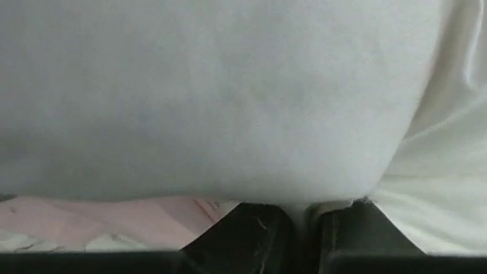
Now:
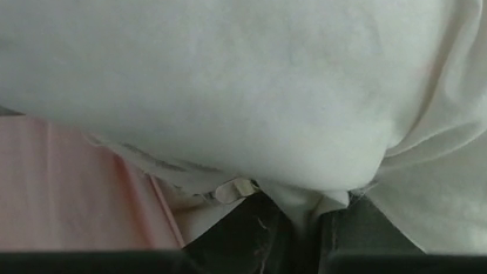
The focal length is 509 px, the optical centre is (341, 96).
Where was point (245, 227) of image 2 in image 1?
on the gripper
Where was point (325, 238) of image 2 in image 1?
on the gripper
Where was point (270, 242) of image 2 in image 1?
on the gripper
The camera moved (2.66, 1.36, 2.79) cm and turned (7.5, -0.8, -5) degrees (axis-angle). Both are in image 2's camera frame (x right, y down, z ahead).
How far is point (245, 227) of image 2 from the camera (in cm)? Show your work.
In image 1: it moves with the camera, so can't triangulate
Estimated depth ≈ 8.7 cm
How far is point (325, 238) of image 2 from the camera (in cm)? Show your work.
In image 1: it moves with the camera, so can't triangulate
Estimated depth ≈ 8.5 cm
